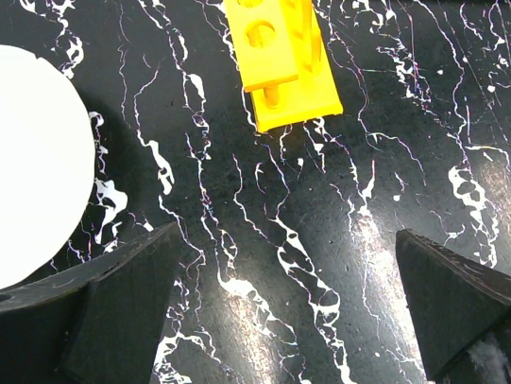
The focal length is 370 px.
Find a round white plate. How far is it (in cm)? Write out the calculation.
Position in the image: (42, 141)
Opposite edges: (43, 60), (43, 264)
Span in the image = 264 - 60 = 204 px
True span ≈ 16.9 cm
Distance = focal length · true span / span in the image = 370 · 16.9 / 204 = 30.7 cm
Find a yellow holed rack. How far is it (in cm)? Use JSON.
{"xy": [276, 32], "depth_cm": 25.2}
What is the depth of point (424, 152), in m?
0.330
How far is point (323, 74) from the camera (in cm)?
32.5
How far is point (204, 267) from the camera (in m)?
0.319
